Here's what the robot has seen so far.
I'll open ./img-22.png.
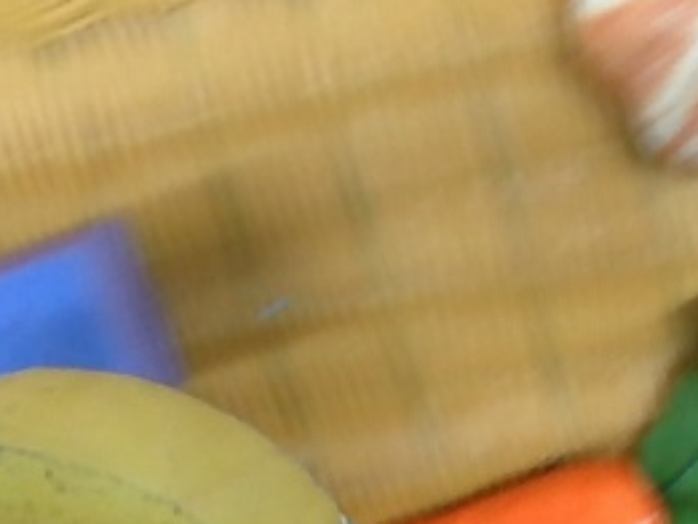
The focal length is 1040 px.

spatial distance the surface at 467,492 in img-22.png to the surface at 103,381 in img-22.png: 25 centimeters
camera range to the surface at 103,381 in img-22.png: 15 centimeters
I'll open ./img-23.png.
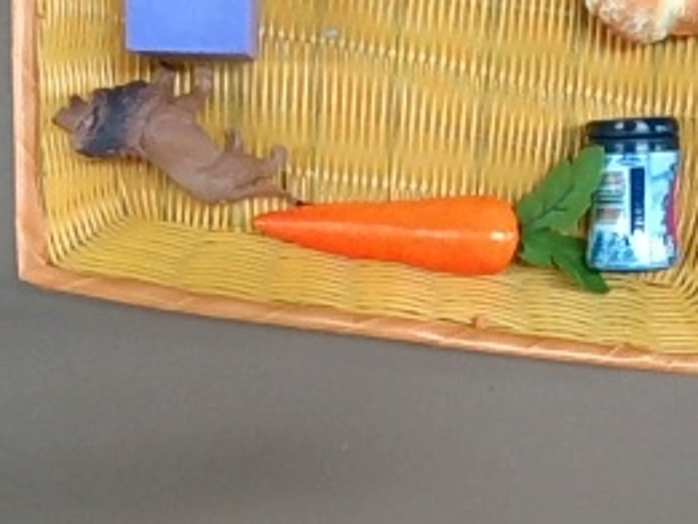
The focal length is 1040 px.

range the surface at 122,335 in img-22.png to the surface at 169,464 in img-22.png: 19 centimeters
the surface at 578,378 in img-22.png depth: 36 centimeters
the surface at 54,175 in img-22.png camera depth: 36 centimeters
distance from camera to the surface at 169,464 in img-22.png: 12 centimeters
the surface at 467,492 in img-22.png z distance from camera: 38 centimeters
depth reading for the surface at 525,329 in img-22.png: 36 centimeters
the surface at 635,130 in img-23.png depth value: 53 centimeters
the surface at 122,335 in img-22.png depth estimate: 31 centimeters
